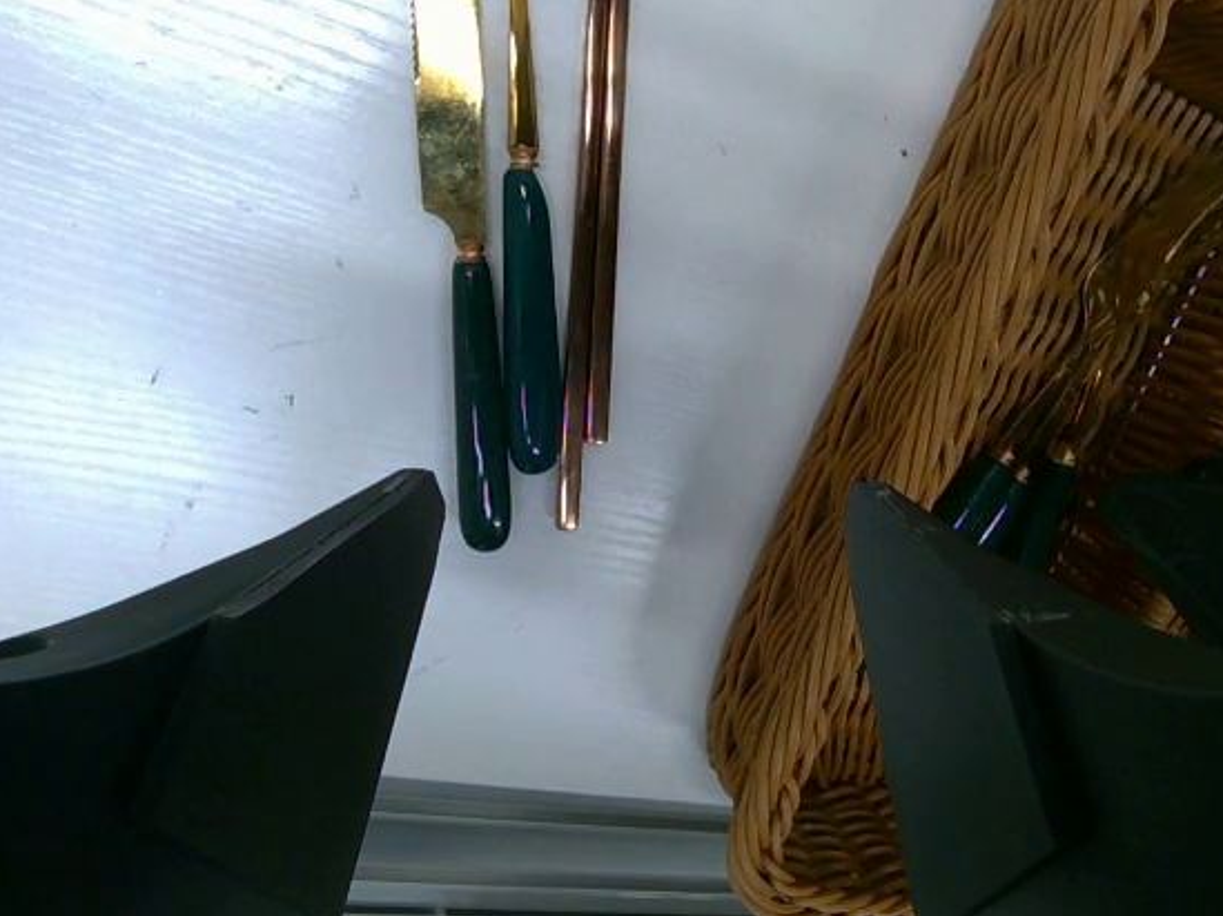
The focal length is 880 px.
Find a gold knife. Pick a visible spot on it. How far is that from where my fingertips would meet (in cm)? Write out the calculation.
Where the fingertips would meet: at (634, 493), depth ≈ 14.9 cm
Gold knife: at (471, 377), depth ≈ 23.0 cm
Ahead = object depth - fingertip depth = 23.0 - 14.9 = 8.1 cm
Right of the fingertips ≈ -4.6 cm
Down from the fingertips ≈ -2.1 cm
Distance = sqrt(ahead^2 + right^2 + down^2) = sqrt(8.1^2 + (-4.6)^2 + (-2.1)^2) = 9.5 cm
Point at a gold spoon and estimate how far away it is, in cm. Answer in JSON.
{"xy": [526, 313], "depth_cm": 22.8}
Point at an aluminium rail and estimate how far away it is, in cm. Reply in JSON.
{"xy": [535, 834], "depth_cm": 28.9}
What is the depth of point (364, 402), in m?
0.231
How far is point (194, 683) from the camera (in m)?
0.076
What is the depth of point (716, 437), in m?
0.263
